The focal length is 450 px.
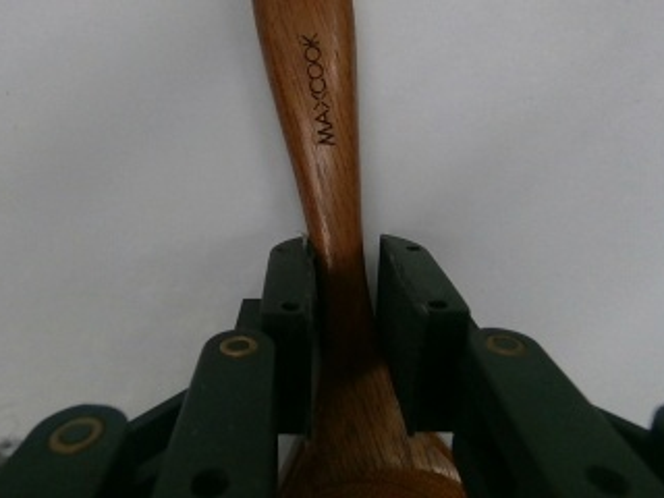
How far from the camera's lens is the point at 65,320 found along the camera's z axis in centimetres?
10.5

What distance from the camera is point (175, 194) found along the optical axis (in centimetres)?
10.8

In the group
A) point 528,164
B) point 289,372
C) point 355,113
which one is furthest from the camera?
point 528,164

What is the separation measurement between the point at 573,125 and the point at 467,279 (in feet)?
0.158

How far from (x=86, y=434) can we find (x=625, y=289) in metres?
0.125

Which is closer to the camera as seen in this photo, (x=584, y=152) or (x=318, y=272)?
(x=318, y=272)

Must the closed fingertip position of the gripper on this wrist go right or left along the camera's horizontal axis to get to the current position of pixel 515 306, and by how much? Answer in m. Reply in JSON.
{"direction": "right", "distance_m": 0.045}

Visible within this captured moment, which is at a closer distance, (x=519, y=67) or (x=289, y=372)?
(x=289, y=372)

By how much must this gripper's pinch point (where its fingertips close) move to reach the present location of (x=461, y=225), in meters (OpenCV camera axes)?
(0.032, -0.014, 0.002)

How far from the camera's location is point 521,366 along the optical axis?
65 mm

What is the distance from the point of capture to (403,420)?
0.269 feet

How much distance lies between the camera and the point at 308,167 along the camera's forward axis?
9.1cm

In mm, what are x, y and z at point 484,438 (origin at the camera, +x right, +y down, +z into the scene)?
(21, 27, 65)

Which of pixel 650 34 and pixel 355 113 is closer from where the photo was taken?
pixel 355 113

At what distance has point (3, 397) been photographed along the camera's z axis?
4.04 inches

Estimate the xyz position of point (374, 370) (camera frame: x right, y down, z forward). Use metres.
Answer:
(0.008, 0.024, 0.090)

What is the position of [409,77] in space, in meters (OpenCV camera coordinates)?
(0.019, -0.043, 0.115)

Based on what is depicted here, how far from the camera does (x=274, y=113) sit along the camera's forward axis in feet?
0.365

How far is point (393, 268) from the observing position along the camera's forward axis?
3.39 inches

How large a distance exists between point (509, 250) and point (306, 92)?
0.065 m

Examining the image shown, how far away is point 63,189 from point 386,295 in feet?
0.268

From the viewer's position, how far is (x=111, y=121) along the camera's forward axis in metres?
0.107

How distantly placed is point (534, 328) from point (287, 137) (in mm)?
78

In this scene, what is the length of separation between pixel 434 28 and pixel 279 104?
0.051 metres

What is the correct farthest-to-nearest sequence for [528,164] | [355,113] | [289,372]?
1. [528,164]
2. [355,113]
3. [289,372]

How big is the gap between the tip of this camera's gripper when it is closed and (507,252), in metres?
0.044

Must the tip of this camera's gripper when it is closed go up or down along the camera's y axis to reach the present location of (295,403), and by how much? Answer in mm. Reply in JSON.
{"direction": "down", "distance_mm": 18}
